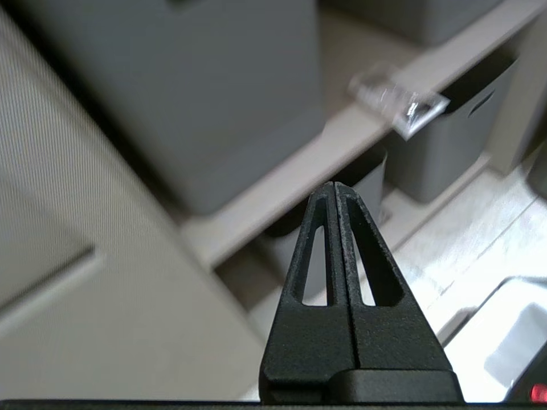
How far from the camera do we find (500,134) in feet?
2.719

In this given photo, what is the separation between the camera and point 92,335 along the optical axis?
37.2cm

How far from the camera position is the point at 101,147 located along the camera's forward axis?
277 mm

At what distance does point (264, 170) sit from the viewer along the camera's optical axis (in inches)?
19.23

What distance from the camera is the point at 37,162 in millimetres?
249

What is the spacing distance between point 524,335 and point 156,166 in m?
0.525

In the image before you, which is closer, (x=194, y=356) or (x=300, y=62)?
(x=300, y=62)

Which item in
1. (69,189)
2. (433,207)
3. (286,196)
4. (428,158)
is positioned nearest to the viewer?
(69,189)

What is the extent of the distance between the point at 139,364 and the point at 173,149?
26.3 centimetres

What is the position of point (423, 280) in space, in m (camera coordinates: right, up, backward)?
(0.340, -0.171, -0.808)

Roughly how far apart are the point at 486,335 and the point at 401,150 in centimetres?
40.5

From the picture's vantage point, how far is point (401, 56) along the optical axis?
593 millimetres

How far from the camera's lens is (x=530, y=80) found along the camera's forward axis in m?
0.696

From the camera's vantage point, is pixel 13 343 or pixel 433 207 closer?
pixel 13 343

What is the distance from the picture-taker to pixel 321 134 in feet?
1.731

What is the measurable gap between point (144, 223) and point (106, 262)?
4.7cm

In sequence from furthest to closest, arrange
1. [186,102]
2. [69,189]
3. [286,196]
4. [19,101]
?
[286,196]
[186,102]
[69,189]
[19,101]

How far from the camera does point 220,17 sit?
320mm

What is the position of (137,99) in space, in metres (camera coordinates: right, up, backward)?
(-0.114, 0.088, -0.320)

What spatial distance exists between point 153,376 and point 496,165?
89.2 cm

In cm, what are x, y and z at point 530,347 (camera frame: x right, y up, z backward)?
(35.1, -19.4, -47.1)

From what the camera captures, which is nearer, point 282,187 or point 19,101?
point 19,101

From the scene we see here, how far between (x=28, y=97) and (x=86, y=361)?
281 mm
